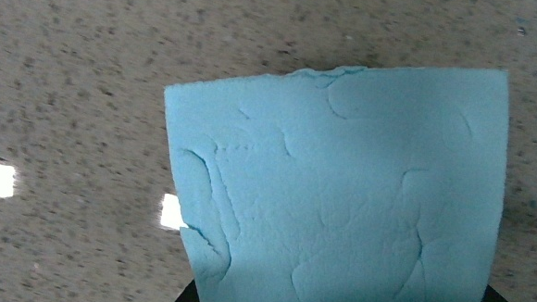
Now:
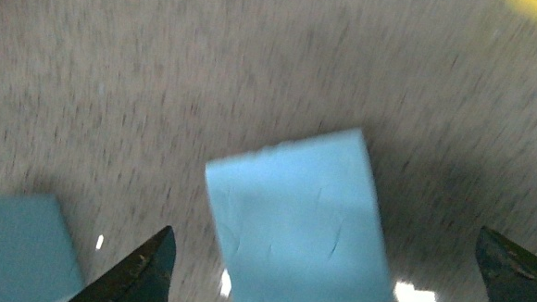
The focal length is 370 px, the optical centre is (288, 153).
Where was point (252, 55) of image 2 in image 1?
out of view
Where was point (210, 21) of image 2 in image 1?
out of view
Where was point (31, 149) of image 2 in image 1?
out of view
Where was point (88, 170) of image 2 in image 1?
out of view
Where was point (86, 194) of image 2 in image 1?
out of view
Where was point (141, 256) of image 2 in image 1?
on the gripper
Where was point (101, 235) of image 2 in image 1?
out of view
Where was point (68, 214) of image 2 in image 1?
out of view
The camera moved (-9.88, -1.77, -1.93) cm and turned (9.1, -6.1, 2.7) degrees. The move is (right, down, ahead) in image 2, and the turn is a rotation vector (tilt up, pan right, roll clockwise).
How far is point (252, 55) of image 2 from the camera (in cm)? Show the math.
In image 1: out of view, so can't triangulate
Estimated depth ≈ 19.6 cm
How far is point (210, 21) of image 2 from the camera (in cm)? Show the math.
In image 1: out of view, so can't triangulate
Estimated depth ≈ 20.2 cm
